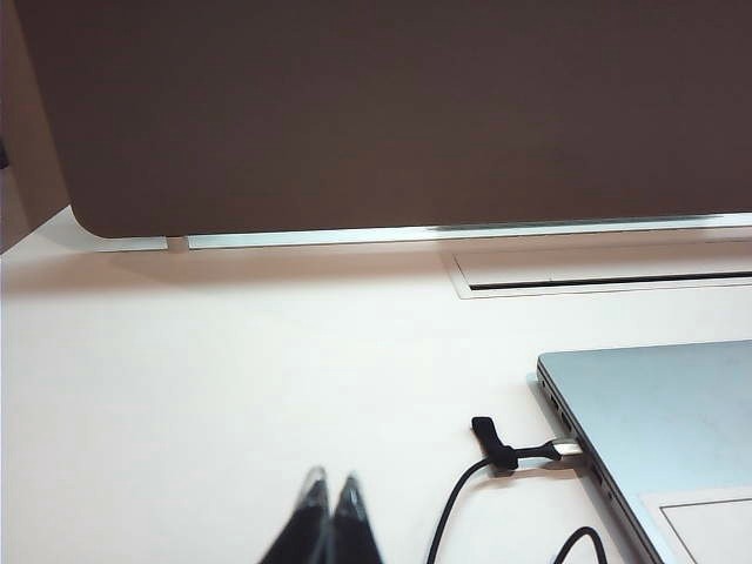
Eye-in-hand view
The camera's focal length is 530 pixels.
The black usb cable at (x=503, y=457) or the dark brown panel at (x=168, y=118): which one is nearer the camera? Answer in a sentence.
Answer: The black usb cable is closer.
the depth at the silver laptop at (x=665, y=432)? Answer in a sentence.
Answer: That's 31.6 centimeters.
